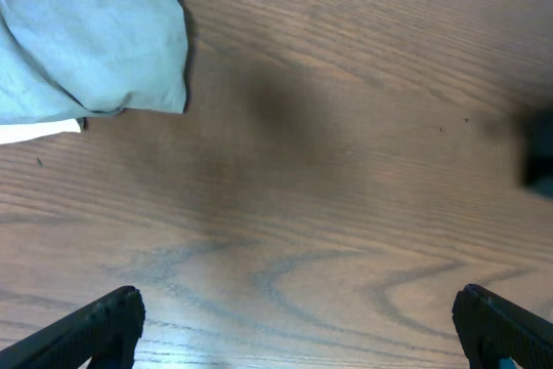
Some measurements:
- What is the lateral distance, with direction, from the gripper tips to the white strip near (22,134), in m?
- left 0.229 meters
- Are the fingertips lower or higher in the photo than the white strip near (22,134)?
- lower
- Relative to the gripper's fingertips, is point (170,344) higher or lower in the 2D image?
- lower
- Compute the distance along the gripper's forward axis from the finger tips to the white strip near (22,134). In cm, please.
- 19.0 centimeters
